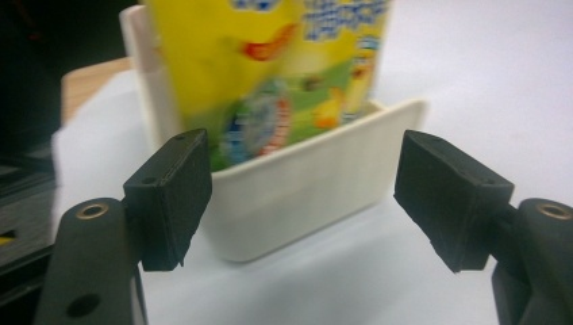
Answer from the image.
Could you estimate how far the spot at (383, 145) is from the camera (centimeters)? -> 16.3
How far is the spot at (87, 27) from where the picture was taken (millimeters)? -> 1448
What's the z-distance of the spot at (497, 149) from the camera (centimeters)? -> 24.1
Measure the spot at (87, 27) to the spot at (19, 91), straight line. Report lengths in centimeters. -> 46.0
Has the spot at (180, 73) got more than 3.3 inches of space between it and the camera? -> yes
